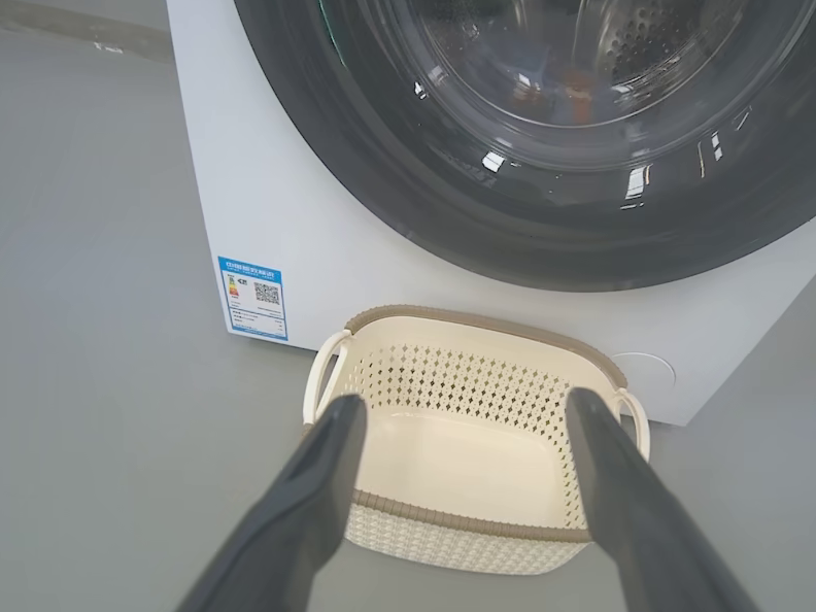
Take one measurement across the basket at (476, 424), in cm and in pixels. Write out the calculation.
True size: about 22.9 cm
Edge pixels: (448, 567), (497, 320)
Size in pixels = sqrt((497 - 448)^2 + (567 - 320)^2) = 252 px
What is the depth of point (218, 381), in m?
0.535
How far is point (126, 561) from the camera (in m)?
0.399
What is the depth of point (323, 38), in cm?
33.3
